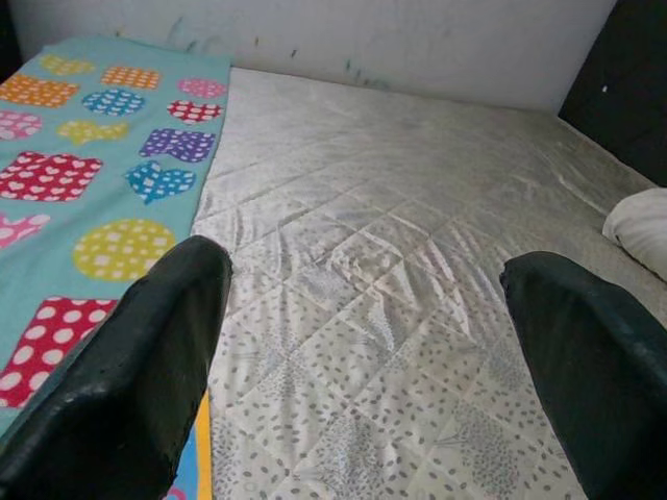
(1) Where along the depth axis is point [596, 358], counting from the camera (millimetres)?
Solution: ~71 millimetres.
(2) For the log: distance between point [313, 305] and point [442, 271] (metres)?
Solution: ~0.250 metres.
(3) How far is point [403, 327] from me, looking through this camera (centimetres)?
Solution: ~60.8 centimetres.
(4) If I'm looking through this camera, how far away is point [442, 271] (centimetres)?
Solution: ~72.9 centimetres.
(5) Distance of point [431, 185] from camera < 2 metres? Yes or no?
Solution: Yes.
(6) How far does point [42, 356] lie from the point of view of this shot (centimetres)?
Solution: ~46.5 centimetres.
